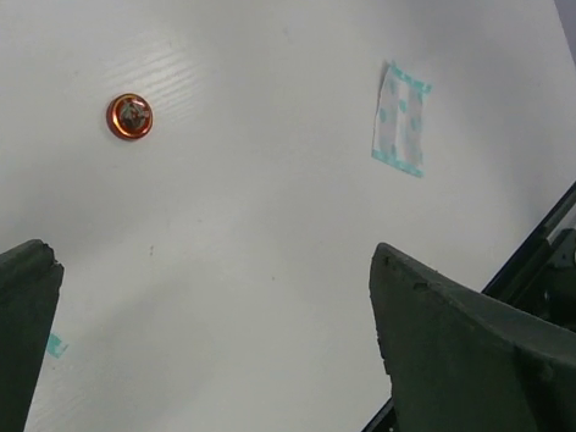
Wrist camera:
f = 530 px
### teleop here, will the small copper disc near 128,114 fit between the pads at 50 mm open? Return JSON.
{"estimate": true}

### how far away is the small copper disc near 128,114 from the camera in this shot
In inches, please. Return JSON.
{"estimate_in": 11.6}

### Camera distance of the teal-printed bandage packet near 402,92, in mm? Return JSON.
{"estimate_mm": 456}

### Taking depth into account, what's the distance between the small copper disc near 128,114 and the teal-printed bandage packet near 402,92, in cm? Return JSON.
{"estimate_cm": 26.5}

